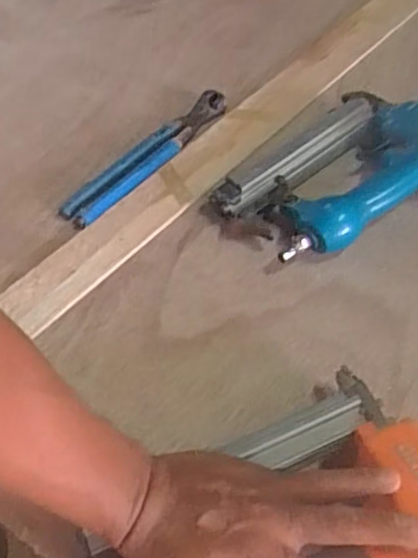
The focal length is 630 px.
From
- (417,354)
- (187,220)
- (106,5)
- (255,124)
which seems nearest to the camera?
(417,354)

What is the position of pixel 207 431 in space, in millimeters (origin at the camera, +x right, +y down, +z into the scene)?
(-1, 112, 465)

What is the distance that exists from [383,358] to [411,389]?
0.105 feet

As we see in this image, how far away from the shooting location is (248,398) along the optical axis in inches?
18.92

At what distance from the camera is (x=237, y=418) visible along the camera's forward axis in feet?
1.544

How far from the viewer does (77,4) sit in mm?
864

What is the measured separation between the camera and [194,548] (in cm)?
34.1

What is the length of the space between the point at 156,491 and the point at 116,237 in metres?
0.280

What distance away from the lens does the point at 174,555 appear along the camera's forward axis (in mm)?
341

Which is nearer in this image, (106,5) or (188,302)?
(188,302)

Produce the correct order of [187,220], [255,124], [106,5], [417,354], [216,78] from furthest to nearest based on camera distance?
[106,5]
[216,78]
[255,124]
[187,220]
[417,354]

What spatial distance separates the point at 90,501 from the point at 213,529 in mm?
69

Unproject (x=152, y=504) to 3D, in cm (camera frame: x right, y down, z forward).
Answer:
(-3.2, 12.7, 35.7)

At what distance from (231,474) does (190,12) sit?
25.68 inches

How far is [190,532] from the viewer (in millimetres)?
347

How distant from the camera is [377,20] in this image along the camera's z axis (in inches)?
30.48

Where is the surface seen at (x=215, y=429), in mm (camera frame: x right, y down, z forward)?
(5, 111, 465)

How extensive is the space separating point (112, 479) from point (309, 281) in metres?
0.268

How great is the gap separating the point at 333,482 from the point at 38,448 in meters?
0.174

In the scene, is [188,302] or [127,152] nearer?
[188,302]

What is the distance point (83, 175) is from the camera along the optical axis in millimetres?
651

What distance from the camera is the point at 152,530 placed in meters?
0.351

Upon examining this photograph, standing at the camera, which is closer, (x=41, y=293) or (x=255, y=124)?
(x=41, y=293)
